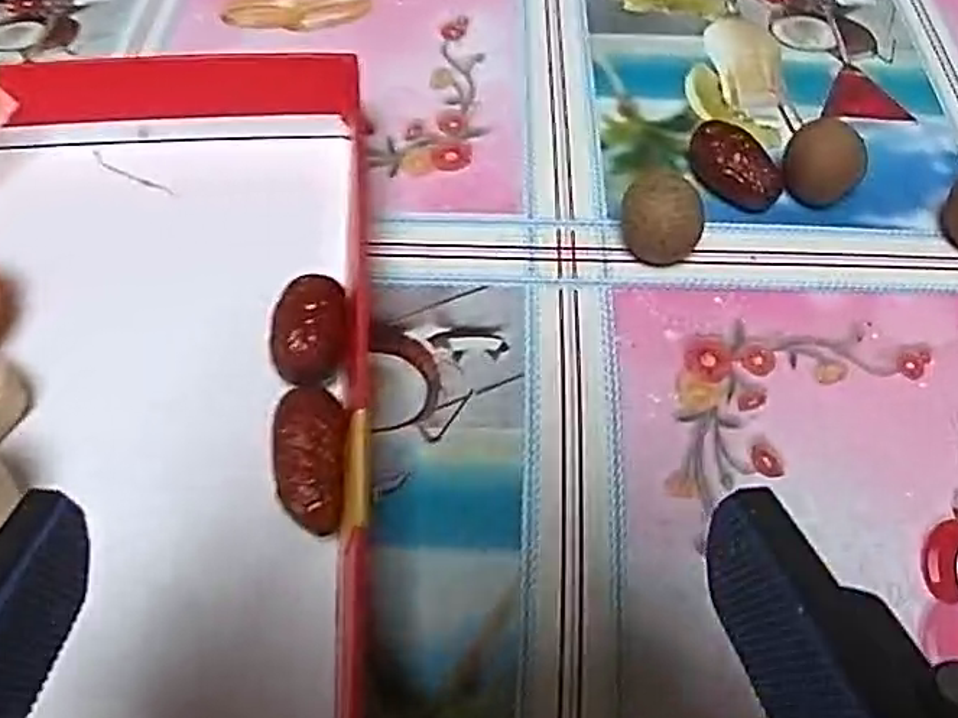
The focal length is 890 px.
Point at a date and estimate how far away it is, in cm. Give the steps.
Position in the image: (311, 425)
Edges: (305, 528), (311, 387)
Apparent size = sqrt((311 - 305)^2 + (528 - 387)^2) = 141 px
True size: about 2.9 cm
Depth = focal length * true size / apparent size = 890 * 2.9 / 141 = 18.3 cm
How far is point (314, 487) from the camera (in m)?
0.172
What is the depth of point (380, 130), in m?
0.257
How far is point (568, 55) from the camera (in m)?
0.272
